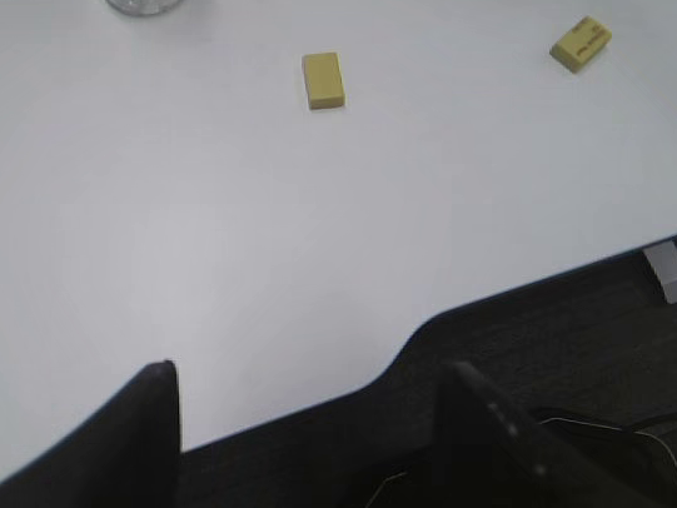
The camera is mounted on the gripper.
**In the wrist view, how should the gripper be shifted to sit in line with the yellow eraser at (x=580, y=45) (centimetres)? Reply in plain English.**
17.4 centimetres to the right and 4.9 centimetres up in the gripper frame.

**Forward gap along the gripper's axis between gripper tips and the yellow eraser at (x=580, y=45) (centimetres)? Answer in a sentence.**
I'd say 30.3 centimetres.

